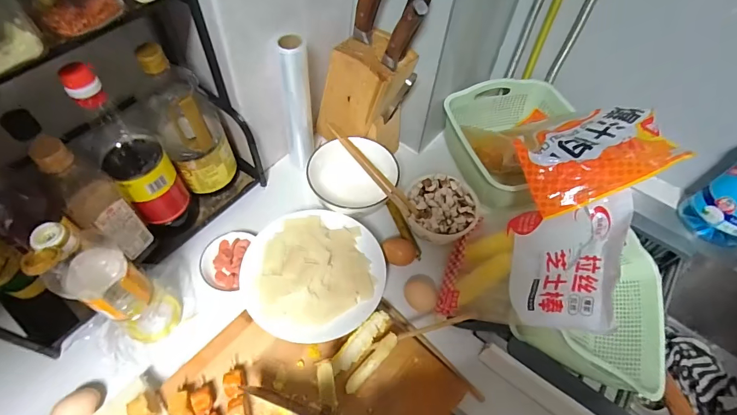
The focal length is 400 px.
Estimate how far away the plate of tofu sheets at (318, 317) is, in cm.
59.2
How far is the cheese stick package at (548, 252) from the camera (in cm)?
54.6
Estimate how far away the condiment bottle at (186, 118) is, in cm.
59.0
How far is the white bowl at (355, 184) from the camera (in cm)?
67.9
